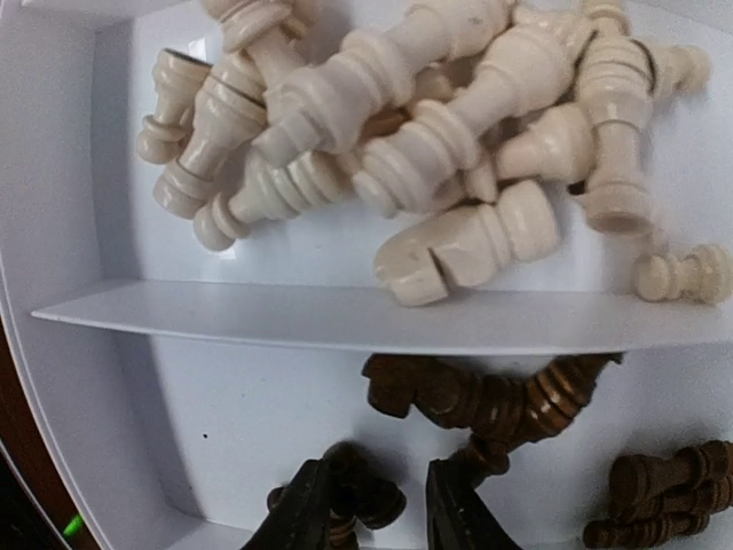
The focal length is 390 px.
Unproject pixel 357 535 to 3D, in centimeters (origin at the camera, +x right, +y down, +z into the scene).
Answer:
(-0.5, 9.4, 11.7)

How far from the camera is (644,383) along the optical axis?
0.303ft

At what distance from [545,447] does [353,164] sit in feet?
0.315

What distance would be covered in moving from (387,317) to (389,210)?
23 millimetres

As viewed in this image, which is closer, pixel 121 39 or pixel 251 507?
pixel 121 39

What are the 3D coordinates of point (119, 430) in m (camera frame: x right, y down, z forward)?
(-0.085, 0.053, 0.104)

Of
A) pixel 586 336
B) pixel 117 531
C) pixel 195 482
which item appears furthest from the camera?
pixel 195 482

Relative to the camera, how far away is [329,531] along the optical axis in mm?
89

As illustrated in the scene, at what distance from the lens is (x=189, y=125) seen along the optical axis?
0.082 meters

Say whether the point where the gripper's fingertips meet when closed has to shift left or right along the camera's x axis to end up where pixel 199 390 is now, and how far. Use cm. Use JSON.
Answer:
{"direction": "left", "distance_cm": 5.4}

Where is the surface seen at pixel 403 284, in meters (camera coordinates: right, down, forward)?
(0.006, 0.002, 0.077)

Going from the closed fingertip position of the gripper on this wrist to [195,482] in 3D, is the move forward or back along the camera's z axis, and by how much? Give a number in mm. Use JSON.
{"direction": "forward", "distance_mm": 27}

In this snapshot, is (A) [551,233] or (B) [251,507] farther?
(B) [251,507]

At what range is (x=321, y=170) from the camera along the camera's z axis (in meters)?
0.072

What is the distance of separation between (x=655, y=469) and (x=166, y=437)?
162 millimetres

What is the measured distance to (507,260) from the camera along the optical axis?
7.5 cm

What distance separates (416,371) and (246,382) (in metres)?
0.051

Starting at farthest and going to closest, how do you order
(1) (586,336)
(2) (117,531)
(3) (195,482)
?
(3) (195,482) → (2) (117,531) → (1) (586,336)

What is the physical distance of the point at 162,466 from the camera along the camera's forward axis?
0.119 meters

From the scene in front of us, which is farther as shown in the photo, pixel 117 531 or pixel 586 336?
pixel 117 531

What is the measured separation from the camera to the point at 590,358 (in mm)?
81

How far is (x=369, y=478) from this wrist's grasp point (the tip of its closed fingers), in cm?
1.3

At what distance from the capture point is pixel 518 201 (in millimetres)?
72

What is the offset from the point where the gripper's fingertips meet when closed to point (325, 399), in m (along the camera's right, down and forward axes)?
(-0.014, -0.020, 0.011)

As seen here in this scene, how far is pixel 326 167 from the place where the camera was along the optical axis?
0.072 metres

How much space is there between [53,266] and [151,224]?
1.24 inches

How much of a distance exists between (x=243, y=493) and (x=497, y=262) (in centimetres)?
11.5
